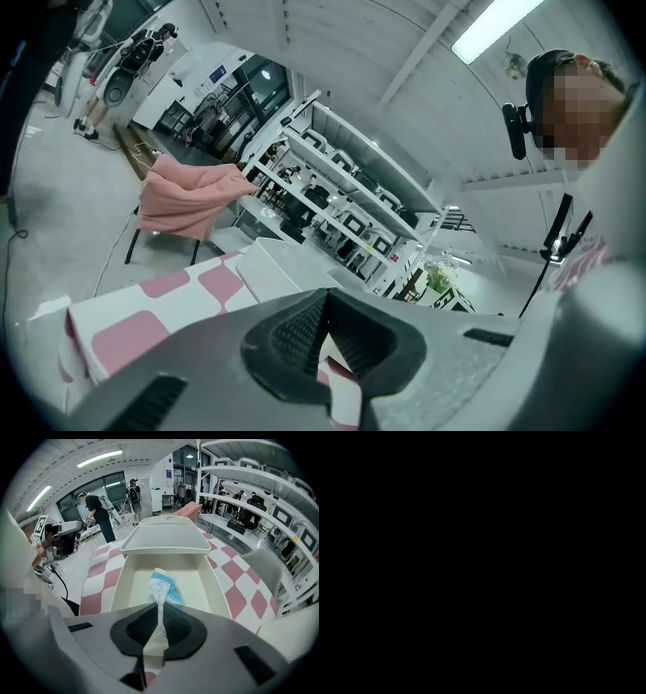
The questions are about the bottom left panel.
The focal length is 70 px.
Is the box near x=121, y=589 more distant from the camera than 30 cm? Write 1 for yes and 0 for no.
0
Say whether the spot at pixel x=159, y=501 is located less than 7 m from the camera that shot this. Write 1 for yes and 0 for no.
1
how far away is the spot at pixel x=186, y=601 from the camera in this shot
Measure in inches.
Roughly 5.6 in from the viewpoint.
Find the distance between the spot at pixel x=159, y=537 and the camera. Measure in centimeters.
Around 18.1 cm.
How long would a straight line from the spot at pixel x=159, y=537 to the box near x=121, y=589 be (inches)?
Somewhere around 5.6 in.
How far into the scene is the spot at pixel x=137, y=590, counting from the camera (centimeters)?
I'd say 16.4 cm.
